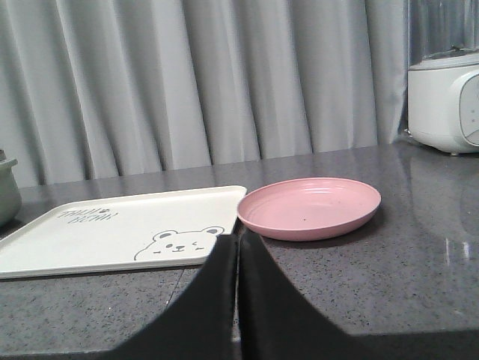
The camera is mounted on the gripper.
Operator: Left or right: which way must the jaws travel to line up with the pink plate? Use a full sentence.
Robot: The lateral correction needed for the pink plate is to the right.
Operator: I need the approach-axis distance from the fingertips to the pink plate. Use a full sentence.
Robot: Measured along the approach axis, the fingertips are short of the pink plate by 37.5 cm.
